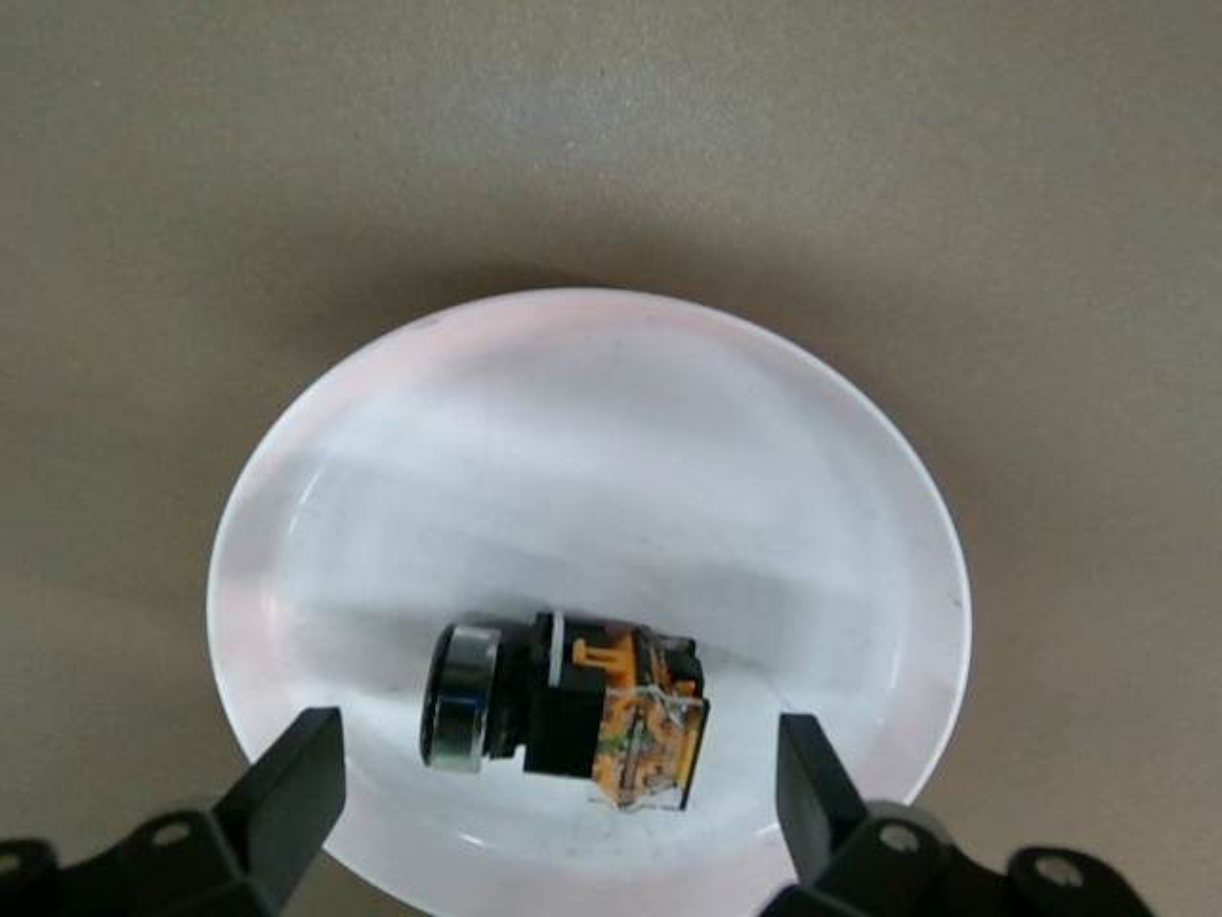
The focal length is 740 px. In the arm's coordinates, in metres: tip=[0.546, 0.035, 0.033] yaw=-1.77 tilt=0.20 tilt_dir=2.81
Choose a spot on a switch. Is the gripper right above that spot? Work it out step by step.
Switch: at (569, 709)
Where the gripper would land: (569, 709)
Error right in the image ≈ 0.000 m
Error up in the image ≈ 0.000 m
Image right, in the arm's axes = (cos(yaw), sin(yaw)) = (cos(-1.77), sin(-1.77)) = (-0.198, -0.980)
Image up, in the arm's axes = (-sin(yaw), cos(yaw)) = (0.980, -0.198)
Move = error right × image right + error up × image up = 0.000 × (-0.198, -0.980) + 0.000 × (0.980, -0.198) = (0.000, 0.000) m
Goal = tip + move = (0.546, 0.035) + (0.000, 0.000) = (0.546, 0.035) m
Length of the move = √(0.000² + 0.000²) = 0.000 m
Lined up (within 0.02 m)? 0.000 < 0.02, so yes
